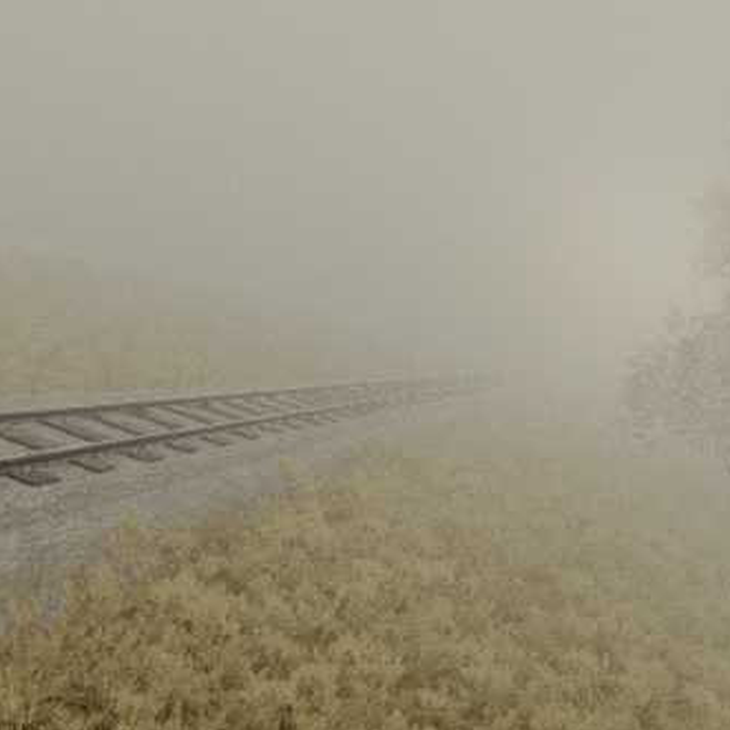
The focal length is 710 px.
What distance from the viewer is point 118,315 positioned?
96.3 feet

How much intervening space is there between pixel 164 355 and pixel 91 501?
14.1 meters

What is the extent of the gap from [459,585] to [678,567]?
579cm

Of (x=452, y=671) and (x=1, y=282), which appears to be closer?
(x=452, y=671)

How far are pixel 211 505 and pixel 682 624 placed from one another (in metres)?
7.86

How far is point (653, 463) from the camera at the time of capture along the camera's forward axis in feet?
99.5

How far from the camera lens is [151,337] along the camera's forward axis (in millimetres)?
25351

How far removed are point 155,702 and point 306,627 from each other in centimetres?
249

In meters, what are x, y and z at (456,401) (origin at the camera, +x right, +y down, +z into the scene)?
(4.20, 1.64, 30.93)

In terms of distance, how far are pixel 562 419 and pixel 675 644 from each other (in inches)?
1063

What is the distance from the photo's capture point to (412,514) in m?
13.8

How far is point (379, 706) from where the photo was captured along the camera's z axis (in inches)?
271

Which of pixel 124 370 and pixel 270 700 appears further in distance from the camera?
pixel 124 370

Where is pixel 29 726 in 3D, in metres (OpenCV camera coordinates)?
(-2.56, 2.87, 6.23)

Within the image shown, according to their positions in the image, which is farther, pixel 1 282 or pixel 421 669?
pixel 1 282

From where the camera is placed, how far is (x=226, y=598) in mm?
8706

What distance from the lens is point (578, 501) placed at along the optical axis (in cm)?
1843

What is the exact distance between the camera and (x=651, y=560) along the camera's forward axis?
14.5m

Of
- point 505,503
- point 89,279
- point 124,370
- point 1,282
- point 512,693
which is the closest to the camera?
point 512,693

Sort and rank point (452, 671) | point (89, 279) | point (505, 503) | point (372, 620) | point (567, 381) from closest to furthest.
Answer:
point (452, 671), point (372, 620), point (505, 503), point (89, 279), point (567, 381)

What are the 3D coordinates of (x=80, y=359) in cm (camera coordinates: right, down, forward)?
(-721, -14, 2027)

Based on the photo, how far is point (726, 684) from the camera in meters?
8.93
